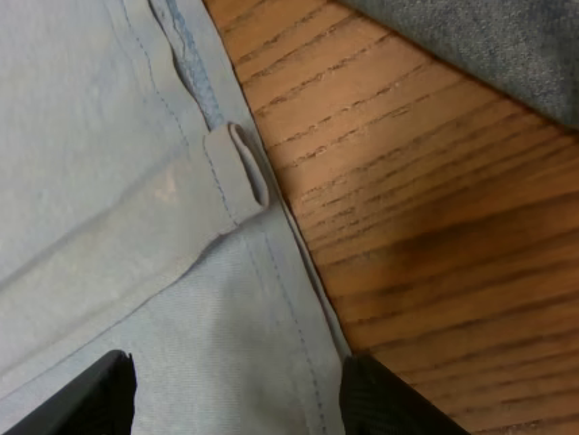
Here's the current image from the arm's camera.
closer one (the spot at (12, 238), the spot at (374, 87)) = spot at (374, 87)
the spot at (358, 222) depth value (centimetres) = 13.5
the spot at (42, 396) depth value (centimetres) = 16.5
